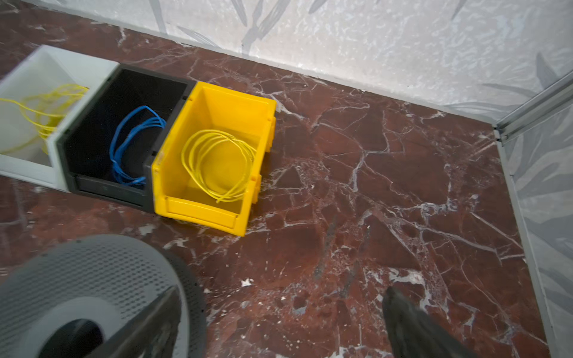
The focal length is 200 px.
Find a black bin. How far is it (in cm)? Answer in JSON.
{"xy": [136, 87], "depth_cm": 31.5}
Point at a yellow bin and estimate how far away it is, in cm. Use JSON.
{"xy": [219, 108], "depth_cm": 30.9}
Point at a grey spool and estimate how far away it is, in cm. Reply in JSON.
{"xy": [100, 276], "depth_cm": 19.9}
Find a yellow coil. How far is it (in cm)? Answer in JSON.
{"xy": [206, 139], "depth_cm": 30.6}
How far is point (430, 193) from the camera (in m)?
0.343
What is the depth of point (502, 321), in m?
0.272
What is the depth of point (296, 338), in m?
0.246
